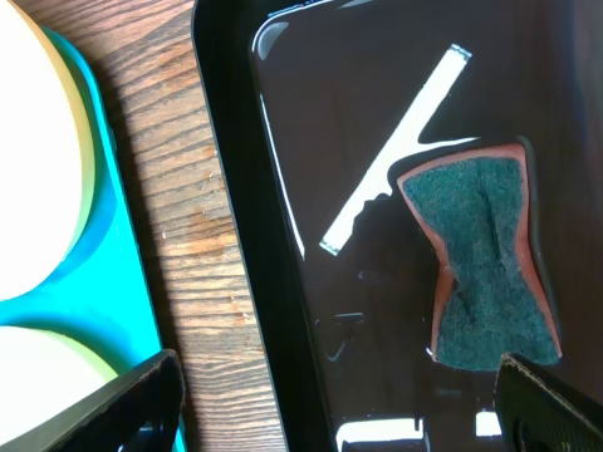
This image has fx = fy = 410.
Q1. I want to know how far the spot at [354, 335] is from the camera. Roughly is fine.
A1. 210 mm.

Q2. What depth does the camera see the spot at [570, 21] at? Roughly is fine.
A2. 159 mm.

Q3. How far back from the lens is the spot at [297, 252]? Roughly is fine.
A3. 212 mm.

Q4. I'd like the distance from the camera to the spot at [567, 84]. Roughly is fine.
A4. 162 mm.

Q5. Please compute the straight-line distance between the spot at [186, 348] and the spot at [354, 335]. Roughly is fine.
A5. 103 mm.

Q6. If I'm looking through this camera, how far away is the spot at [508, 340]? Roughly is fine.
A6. 160 mm.

